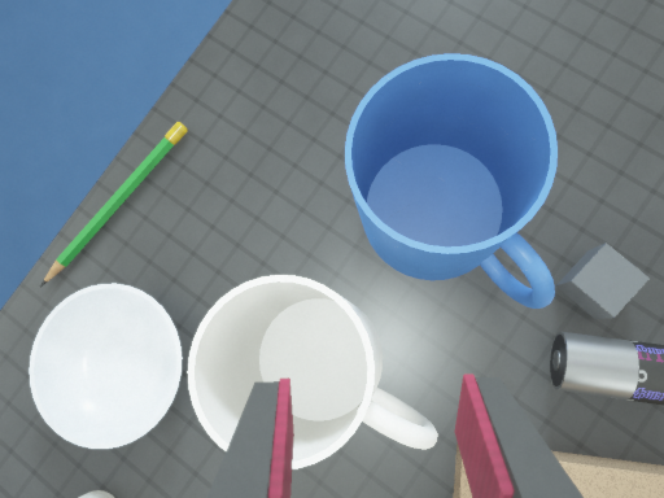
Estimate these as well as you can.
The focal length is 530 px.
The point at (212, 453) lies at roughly 33.6 cm from the camera.
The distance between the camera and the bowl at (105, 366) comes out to 34.9 cm.
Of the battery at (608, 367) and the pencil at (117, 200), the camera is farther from the pencil.
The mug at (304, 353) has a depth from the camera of 33.4 cm.
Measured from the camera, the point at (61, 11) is 143.1 cm away.
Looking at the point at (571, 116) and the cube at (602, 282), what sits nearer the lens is the cube at (602, 282).
